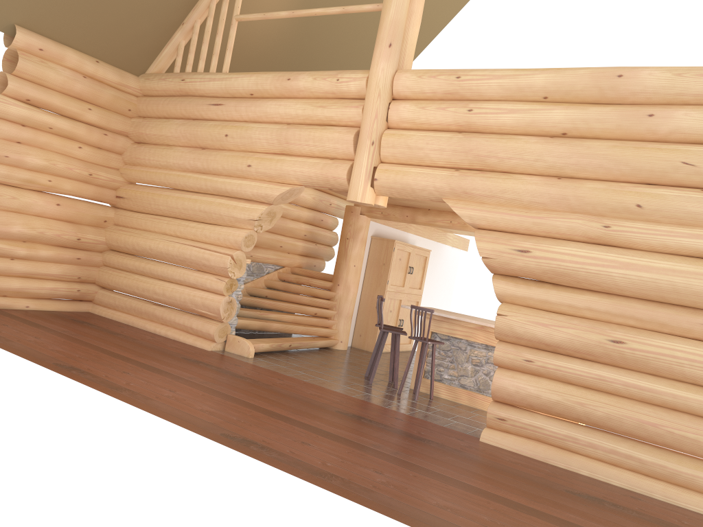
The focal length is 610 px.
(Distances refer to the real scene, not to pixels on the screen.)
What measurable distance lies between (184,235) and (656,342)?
7277 mm

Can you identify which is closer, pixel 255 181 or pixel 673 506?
pixel 673 506

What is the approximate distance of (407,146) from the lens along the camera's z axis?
317 inches

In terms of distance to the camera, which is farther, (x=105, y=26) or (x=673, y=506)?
(x=105, y=26)

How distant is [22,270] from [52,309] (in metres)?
0.89

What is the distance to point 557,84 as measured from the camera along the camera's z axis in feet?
23.4

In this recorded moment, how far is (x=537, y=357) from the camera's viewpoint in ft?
22.7

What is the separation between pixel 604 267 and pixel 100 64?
8745 millimetres

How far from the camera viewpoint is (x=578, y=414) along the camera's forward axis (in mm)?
6602

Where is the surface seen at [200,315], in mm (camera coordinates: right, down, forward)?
(-2480, 849, 9973)

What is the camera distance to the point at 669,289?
6.25 m

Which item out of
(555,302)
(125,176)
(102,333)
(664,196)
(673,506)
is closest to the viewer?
(673,506)

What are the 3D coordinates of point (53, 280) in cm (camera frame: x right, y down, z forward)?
(-515, 29, 1052)

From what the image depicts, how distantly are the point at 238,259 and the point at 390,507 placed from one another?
19.0 feet

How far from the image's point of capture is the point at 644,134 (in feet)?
21.9

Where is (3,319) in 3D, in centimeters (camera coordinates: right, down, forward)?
(-511, 82, 893)

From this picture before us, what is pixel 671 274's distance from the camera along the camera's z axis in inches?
245

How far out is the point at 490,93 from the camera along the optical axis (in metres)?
7.62

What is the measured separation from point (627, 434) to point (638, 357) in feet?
2.70

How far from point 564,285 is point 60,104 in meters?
8.27

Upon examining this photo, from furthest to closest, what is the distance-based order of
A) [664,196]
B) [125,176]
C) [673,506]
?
[125,176] → [664,196] → [673,506]

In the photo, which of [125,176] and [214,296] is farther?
[125,176]

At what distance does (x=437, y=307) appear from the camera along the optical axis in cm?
1660
